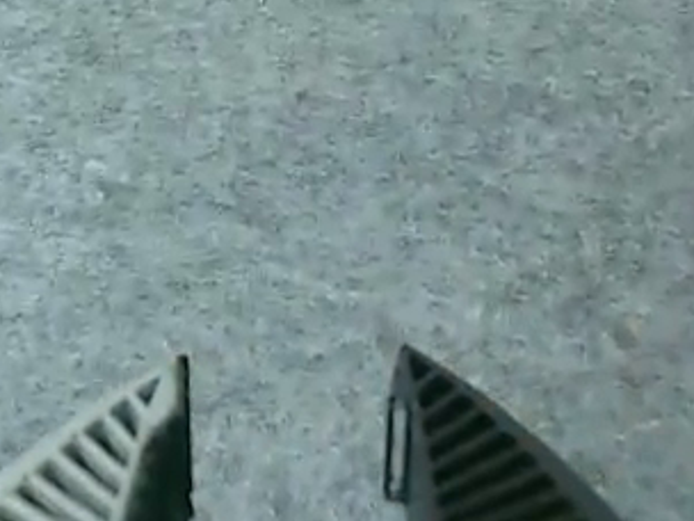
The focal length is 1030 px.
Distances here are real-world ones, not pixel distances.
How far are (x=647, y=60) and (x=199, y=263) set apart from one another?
15.4 cm

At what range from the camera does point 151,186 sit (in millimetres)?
283

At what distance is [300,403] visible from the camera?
0.245 m

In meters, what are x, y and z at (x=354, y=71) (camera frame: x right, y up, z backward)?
(0.002, 0.057, -0.311)

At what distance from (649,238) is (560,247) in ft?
0.081

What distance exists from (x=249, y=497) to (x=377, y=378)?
0.042 m

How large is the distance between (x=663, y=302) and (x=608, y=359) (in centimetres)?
2.4

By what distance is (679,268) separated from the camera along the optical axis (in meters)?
0.274

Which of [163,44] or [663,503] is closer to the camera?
[663,503]

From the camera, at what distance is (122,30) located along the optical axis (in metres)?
0.319

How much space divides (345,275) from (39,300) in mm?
78

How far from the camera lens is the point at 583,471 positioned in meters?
0.239

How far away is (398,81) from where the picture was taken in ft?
1.016

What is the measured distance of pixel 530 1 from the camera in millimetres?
334

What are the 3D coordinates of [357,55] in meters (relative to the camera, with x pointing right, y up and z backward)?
(0.003, 0.063, -0.315)

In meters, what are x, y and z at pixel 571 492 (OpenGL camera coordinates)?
(0.020, -0.021, -0.093)

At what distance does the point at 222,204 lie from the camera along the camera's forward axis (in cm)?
28.0

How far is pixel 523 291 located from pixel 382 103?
0.074 meters

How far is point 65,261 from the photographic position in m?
0.267

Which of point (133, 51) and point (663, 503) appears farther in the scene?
point (133, 51)
